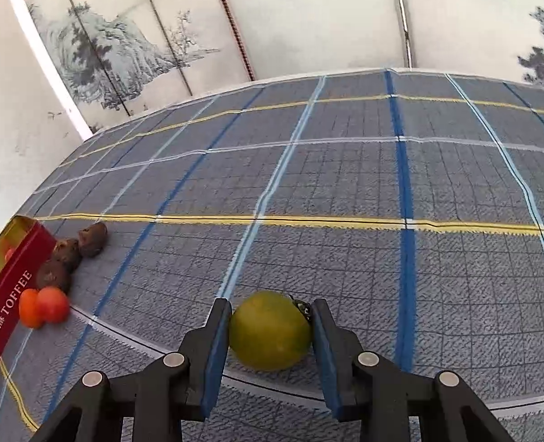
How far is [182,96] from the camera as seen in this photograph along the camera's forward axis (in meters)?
1.187

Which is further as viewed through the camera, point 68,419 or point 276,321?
point 276,321

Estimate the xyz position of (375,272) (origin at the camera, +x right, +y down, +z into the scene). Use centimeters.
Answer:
(5.6, 2.8, 14.2)

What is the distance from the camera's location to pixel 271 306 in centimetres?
10.4

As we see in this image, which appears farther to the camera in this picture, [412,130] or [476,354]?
[412,130]

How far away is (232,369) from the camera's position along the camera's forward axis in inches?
4.88

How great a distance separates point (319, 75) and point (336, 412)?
47.9 cm

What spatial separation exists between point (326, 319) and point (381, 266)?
6.5cm

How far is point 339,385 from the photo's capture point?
6.4 cm

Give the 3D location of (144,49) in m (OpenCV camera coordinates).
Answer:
(-0.599, -0.823, 1.035)

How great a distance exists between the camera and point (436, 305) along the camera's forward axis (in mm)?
116

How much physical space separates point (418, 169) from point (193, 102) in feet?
1.546

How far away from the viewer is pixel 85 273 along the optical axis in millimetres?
215

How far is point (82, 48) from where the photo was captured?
1058 mm

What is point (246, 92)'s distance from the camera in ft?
1.475

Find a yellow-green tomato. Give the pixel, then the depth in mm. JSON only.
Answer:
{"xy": [270, 331], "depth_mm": 97}

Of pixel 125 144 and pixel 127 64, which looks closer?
pixel 125 144

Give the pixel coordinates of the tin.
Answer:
(8,304)

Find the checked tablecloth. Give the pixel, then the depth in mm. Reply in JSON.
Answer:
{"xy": [362, 182], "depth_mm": 197}

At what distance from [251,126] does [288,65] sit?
0.565 m
